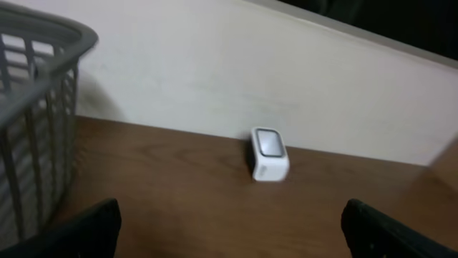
| TCP vertical move in camera frame for the grey basket near (45, 42) | Up. |
| jaw tips to the grey basket near (45, 42) forward along the tool axis | 0.280 m. |
| the grey basket near (45, 42) lateral displacement from the jaws | 0.266 m left. |
